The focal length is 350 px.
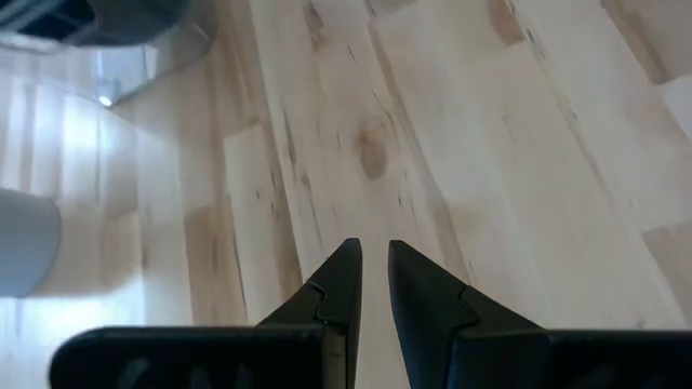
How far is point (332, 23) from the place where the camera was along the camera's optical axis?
0.268 m

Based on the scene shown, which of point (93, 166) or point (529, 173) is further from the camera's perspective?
point (93, 166)

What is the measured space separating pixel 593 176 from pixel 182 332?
21.2cm

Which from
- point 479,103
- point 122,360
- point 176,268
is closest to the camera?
point 122,360

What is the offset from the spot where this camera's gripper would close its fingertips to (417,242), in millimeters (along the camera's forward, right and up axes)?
(98, 31, -7)

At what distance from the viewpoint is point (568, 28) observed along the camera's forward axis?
20.7 centimetres

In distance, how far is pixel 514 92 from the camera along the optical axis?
0.209 metres

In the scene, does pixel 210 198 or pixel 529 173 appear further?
pixel 210 198

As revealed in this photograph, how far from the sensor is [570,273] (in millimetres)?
179

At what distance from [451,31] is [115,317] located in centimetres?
32.6

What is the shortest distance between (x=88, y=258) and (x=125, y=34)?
0.621 ft

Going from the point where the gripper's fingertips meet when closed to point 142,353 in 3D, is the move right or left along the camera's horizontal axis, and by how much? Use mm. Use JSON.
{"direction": "left", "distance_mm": 31}

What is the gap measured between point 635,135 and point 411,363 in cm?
18.4

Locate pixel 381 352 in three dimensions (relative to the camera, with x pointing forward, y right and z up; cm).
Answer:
(20.1, 1.9, -8.9)

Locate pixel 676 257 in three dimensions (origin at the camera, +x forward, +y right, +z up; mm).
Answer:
(167, 158, -29)

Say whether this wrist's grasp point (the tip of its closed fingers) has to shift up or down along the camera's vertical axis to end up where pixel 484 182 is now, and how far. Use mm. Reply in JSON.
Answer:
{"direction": "up", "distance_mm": 28}

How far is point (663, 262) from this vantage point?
0.551 feet

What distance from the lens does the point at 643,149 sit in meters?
0.180

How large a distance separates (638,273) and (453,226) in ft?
0.297

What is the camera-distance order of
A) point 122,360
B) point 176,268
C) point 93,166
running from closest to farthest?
point 122,360 < point 176,268 < point 93,166

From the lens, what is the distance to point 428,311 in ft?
0.228

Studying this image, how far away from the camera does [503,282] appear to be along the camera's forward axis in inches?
7.43

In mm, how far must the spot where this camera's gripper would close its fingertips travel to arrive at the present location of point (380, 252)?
106

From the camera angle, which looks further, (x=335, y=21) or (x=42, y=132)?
(x=42, y=132)

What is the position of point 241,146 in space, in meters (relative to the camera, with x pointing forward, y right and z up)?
(0.269, -0.082, 0.040)

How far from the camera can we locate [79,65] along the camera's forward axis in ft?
1.210

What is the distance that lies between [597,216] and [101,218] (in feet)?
1.201
